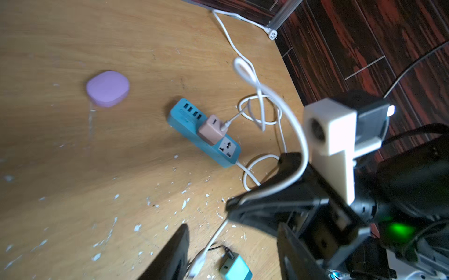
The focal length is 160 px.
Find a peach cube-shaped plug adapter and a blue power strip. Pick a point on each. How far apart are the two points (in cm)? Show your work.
Peach cube-shaped plug adapter: at (211, 134), depth: about 27.7 cm
Blue power strip: at (186, 118), depth: about 29.5 cm
Difference in the image plane: about 5.8 cm
Depth difference = 29.5 - 27.7 = 1.8 cm
Straight-line distance = sqrt(difference in the image plane^2 + depth difference^2) = sqrt(5.8^2 + 1.8^2) = 6.1 cm
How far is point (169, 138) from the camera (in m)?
0.30
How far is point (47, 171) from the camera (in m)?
0.20
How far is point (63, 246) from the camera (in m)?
0.19
